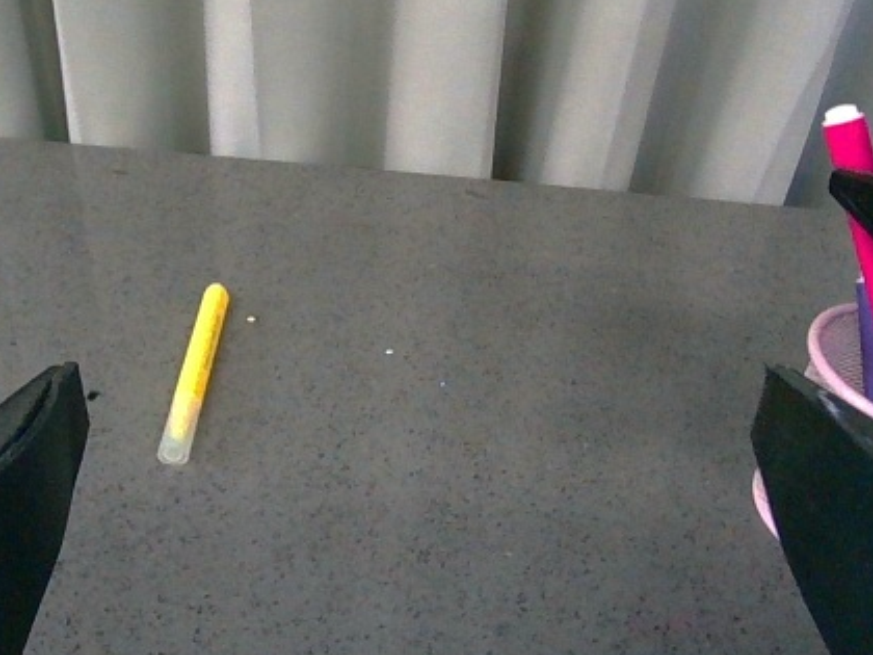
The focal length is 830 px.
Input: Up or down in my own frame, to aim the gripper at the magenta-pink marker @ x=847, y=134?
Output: down
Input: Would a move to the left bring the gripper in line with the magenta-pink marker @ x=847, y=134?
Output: no
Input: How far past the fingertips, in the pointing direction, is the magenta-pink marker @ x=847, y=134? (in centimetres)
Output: approx. 20.8cm
